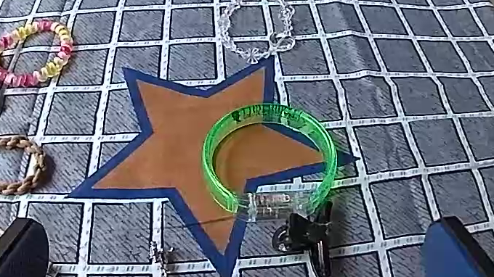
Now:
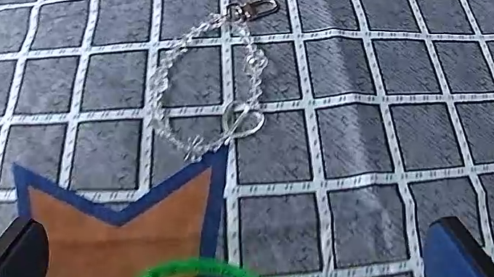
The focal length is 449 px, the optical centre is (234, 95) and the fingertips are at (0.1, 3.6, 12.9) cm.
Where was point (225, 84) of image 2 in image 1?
[267, 25]
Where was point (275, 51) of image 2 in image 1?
[297, 9]
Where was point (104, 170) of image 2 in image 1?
[192, 69]
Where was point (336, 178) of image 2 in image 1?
[344, 73]
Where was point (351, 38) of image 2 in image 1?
[346, 3]
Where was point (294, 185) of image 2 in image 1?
[318, 76]
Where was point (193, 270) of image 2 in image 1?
[262, 114]
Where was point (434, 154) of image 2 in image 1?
[406, 64]
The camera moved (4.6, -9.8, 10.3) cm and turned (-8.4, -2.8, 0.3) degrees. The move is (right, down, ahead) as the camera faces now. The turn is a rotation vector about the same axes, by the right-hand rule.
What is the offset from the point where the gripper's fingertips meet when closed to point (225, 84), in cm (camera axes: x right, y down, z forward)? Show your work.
In image 1: (267, 25)
Lens distortion: small
With the camera's turn undone = (267, 25) rotated by (8.4, 2.8, -0.3) degrees = (290, -45)
Shift in y = -45 − 84 = -129 px
Pixels from centre = -45 − 95 = -140 px
Depth = (focal length × move down − pixels from centre × move ahead) / shift = (449 × (-9.8) − (-140) × 10.3) / (-129) = (-4400.2 − (-1442)) / (-129) = -2958.2 / (-129) = 22.9 cm
Right of the camera = (x − centre x) × depth / focal length = (225 − 234) × 22.9 / 449 = -0.5 cm
Down from the camera = (y − centre y) × depth / focal length = (84 − 95) × 22.9 / 449 = -0.6 cm
Offset = (right, down, depth) − fingertips = (-0.5, -0.6, 22.9) − (0.1, 3.6, 12.9) = (-0.6, -4.2, 10.0) cm
Is that point where the fingertips would close? no
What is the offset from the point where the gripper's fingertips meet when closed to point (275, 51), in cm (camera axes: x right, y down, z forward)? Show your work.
In image 1: (297, 9)
Lens distortion: small
With the camera's turn undone = (297, 9) rotated by (8.4, 2.8, -0.3) degrees = (322, -63)
Shift in y = -63 − 51 = -114 px
Pixels from centre = -63 − 95 = -158 px
Depth = (focal length × move down − pixels from centre × move ahead) / shift = (449 × (-9.8) − (-158) × 10.3) / (-114) = (-4400.2 − (-1627.4)) / (-114) = -2772.8 / (-114) = 24.3 cm
Right of the camera = (x − centre x) × depth / focal length = (275 − 234) × 24.3 / 449 = 2.2 cm
Down from the camera = (y − centre y) × depth / focal length = (51 − 95) × 24.3 / 449 = -2.4 cm
Offset = (right, down, depth) − fingertips = (2.2, -2.4, 24.3) − (0.1, 3.6, 12.9) = (2.1, -6.0, 11.4) cm
Is that point where the fingertips would close? no
